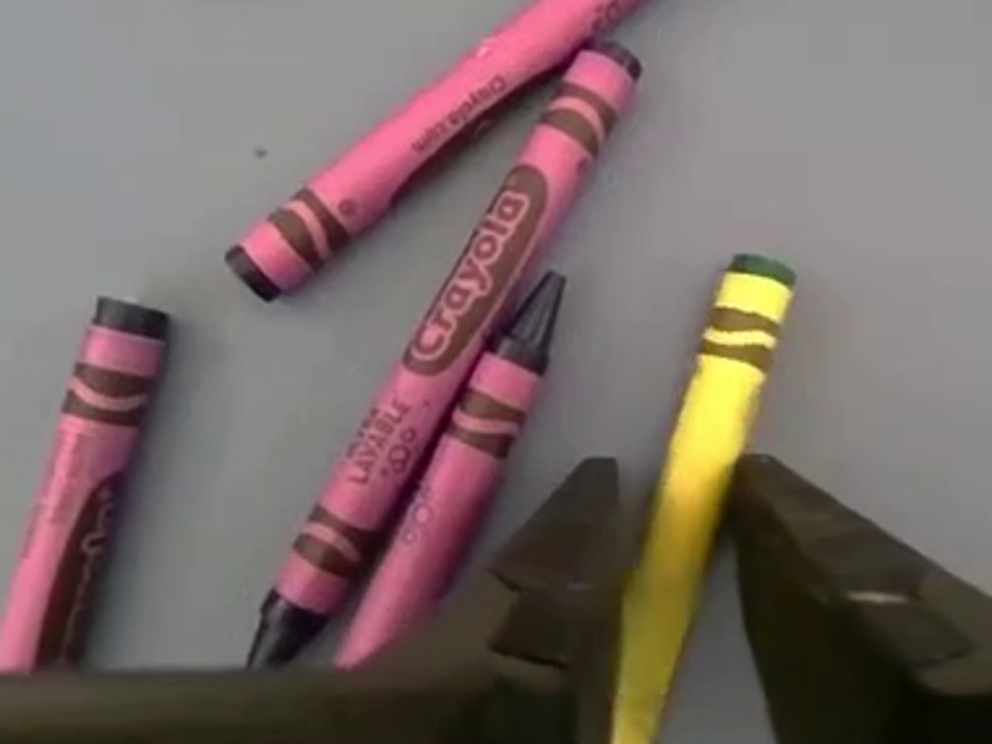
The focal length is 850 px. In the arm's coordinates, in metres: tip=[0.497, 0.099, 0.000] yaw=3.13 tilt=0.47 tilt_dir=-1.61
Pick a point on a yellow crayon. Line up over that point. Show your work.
Yellow crayon: pixel (708, 398)
Where the gripper would land: (679, 512)
Offset right in the picture ≈ 0.003 m
Offset up in the picture ≈ 0.014 m
Picture right, in the arm's axes = (cos(yaw), sin(yaw)) = (cos(3.13), sin(3.13)) = (-1.000, 0.012)
Picture up, in the arm's axes = (-sin(yaw), cos(yaw)) = (-0.012, -1.000)
Move = offset right · picture right + offset up · picture up = 0.003 · (-1.000, 0.012) + 0.014 · (-0.012, -1.000) = (-0.003, -0.014) m
Goal = tip + move = (0.497, 0.099) + (-0.003, -0.014) = (0.494, 0.085) m
Distance to move = √((-0.003)² + (-0.014)²) = 0.014 m
Already lined up (within 0.02 m)? 0.014 < 0.02, so yes
